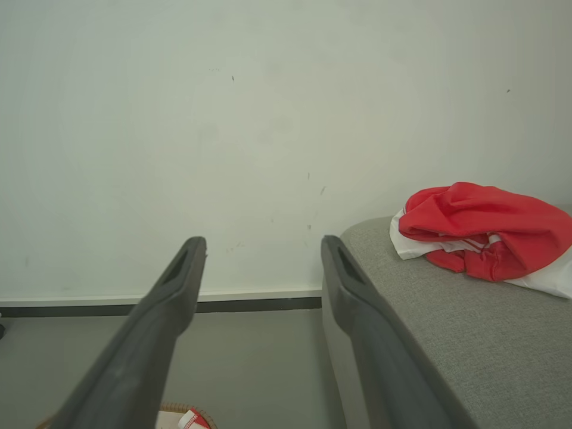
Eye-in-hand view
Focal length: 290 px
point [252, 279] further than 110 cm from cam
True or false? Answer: False
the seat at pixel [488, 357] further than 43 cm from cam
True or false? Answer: False
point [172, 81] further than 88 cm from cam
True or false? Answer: False
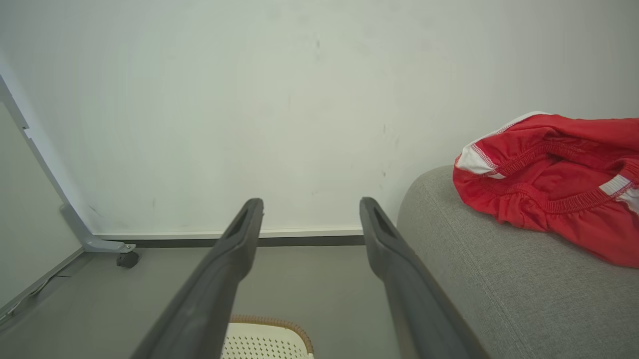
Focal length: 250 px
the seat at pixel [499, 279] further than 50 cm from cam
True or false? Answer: False
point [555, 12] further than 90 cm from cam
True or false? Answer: False
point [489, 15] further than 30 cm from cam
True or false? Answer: True
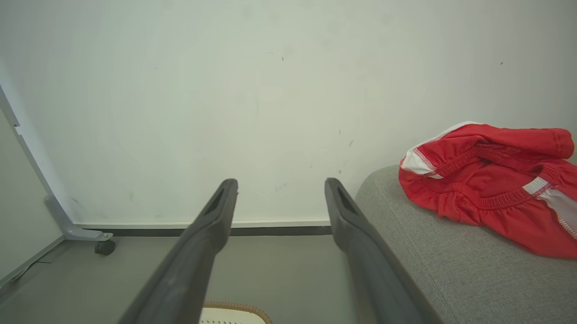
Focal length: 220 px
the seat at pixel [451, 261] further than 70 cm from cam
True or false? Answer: False
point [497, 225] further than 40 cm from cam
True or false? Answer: False
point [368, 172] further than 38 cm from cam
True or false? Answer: True
